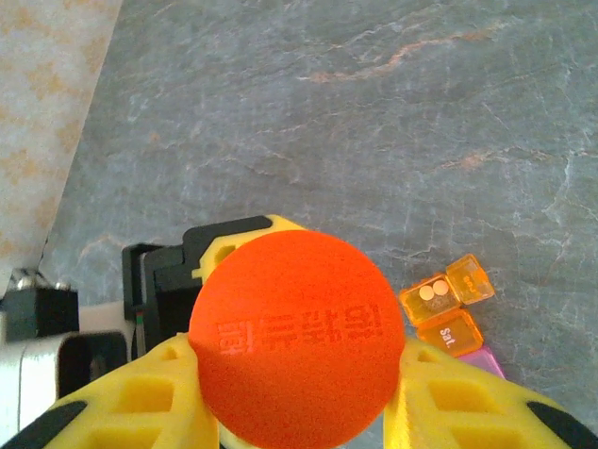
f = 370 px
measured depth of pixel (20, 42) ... 53 cm
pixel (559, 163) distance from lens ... 25 cm
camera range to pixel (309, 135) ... 36 cm
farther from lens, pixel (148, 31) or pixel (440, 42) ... pixel (148, 31)
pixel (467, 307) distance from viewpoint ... 27 cm
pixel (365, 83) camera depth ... 33 cm
